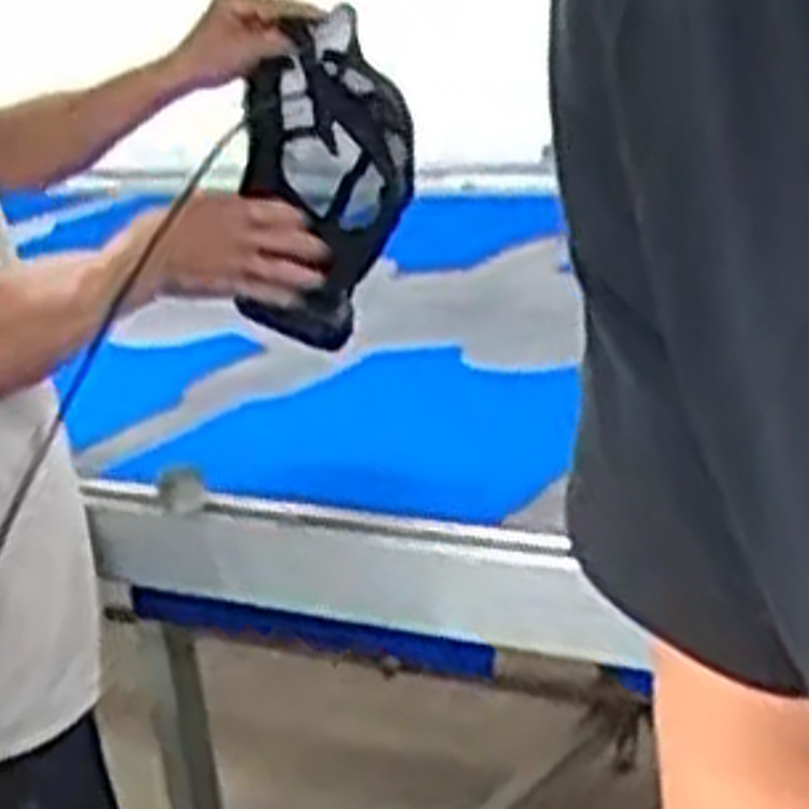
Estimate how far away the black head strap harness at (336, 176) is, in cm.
168.0
